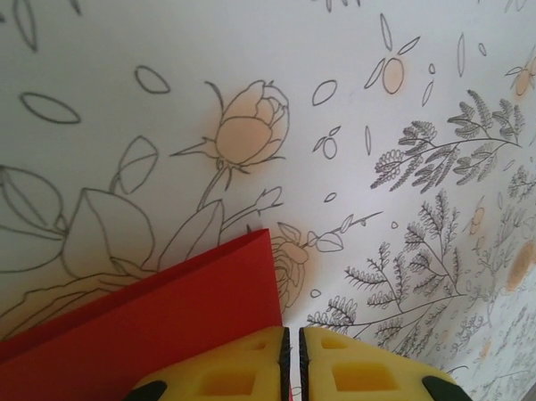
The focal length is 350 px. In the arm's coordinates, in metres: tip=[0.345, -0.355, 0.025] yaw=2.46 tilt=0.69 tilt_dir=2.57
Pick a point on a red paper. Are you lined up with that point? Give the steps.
Red paper: at (68, 369)
Spot straight below the gripper: (279, 328)
Error right in the picture ~ -0.049 m
Error up in the picture ~ 0.021 m (measured parallel to the ground, though from here the point appears below the landing spot)
Picture right, in the arm's axes = (cos(yaw), sin(yaw)) = (cos(2.46), sin(2.46)) = (-0.777, 0.630)
Picture up, in the arm's axes = (-sin(yaw), cos(yaw)) = (-0.630, -0.777)
Move = error right * picture right + error up * picture up = -0.049 * (-0.777, 0.630) + 0.021 * (-0.630, -0.777) = (0.025, -0.047) m
Target = tip + move = (0.345, -0.355) + (0.025, -0.047) = (0.370, -0.402) m
Distance to move = sqrt(0.025**2 + (-0.047)**2) = 0.053 m
Lined up (within 0.02 m)? 0.053 >= 0.02, so no
